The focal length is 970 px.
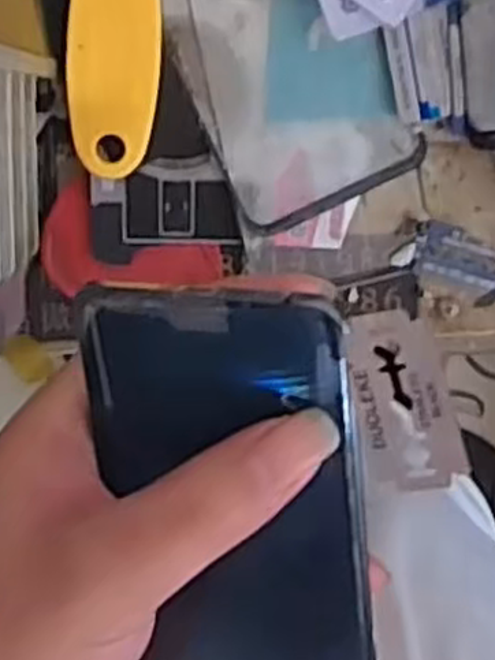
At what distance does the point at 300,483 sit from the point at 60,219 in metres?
0.176

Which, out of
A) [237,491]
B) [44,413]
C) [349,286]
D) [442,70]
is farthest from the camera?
[349,286]

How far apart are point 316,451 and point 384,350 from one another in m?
0.029

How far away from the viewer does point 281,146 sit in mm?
348

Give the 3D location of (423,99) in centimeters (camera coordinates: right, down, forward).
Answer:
(6.1, -8.0, 33.2)

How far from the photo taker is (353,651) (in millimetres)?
243

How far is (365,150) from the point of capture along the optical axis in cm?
35.0

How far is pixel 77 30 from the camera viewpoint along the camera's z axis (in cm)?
31.6

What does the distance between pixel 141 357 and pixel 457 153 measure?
17.8 cm

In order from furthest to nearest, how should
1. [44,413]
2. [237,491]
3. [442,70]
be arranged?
[442,70] → [44,413] → [237,491]

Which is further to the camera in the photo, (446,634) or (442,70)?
(446,634)

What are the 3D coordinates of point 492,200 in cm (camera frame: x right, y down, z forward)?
(9.3, -4.9, 36.5)

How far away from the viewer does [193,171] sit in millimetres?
352

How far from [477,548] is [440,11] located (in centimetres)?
25.2

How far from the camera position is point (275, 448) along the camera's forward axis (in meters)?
0.220

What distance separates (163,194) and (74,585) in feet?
0.559

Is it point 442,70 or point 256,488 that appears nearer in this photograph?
point 256,488

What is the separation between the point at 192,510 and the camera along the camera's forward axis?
21.9 cm

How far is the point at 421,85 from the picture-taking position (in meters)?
0.332

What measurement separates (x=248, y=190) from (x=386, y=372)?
0.495 feet

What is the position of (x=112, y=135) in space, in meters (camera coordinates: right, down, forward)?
(-0.046, -0.067, 0.328)

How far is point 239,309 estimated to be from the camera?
0.727 feet

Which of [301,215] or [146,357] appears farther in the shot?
[301,215]
